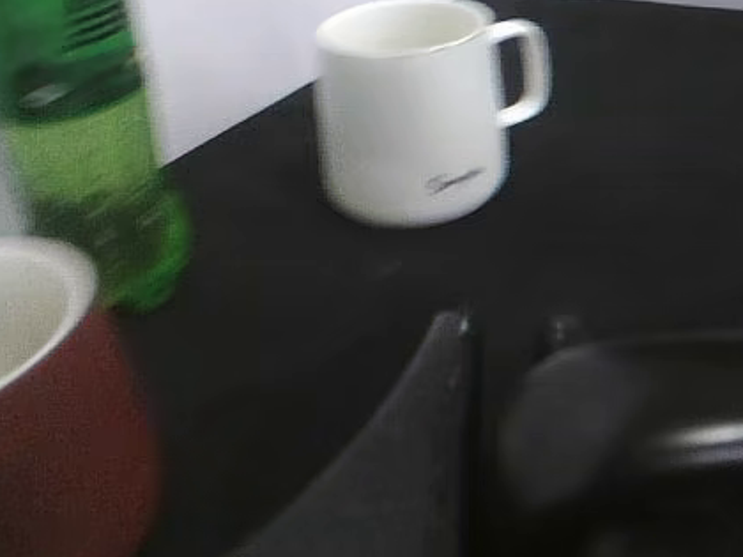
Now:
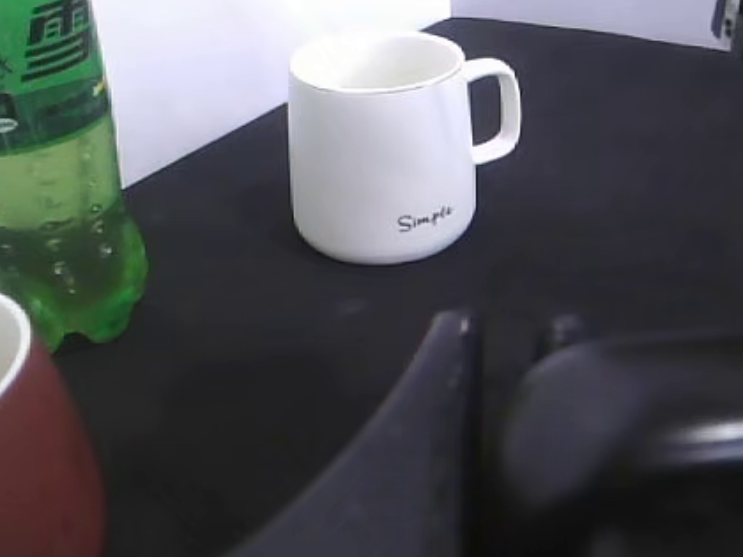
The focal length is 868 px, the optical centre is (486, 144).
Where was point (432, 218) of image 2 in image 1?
[461, 180]
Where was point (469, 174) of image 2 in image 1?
[498, 135]
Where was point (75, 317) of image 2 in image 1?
[121, 286]
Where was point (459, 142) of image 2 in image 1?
[486, 104]
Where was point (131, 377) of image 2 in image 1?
[176, 339]
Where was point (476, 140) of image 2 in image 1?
[505, 102]
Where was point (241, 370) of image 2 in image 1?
[281, 330]
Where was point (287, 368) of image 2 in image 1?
[325, 327]
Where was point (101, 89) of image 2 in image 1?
[135, 61]
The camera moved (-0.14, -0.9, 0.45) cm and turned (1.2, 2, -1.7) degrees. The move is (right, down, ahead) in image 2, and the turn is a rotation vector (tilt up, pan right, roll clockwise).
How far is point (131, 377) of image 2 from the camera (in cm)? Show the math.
Same point in image 1: (176, 339)
Lens distortion: small
Without the rotation = (176, 339) rotated by (-1.2, -2, 1.7) degrees = (134, 351)
Parallax in y = 351 - 377 = -26 px
Pixels from centre = 351 - 144 = 207 px
Depth = (focal length * move down - pixels from centre * move ahead) / parallax = (868 * (-0.9) - 207 * 0.45) / (-26) = (-781.2 - 93.15) / (-26) = -874.35 / (-26) = 33.6 cm
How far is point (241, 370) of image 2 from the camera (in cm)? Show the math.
Same point in image 1: (281, 330)
Lens distortion: small
Without the rotation = (281, 330) rotated by (-1.2, -2, 1.7) degrees = (242, 344)
Parallax in y = 344 - 370 = -26 px
Pixels from centre = 344 - 144 = 200 px
Depth = (focal length * move down - pixels from centre * move ahead) / parallax = (868 * (-0.9) - 200 * 0.45) / (-26) = (-781.2 - 90) / (-26) = -871.2 / (-26) = 33.5 cm
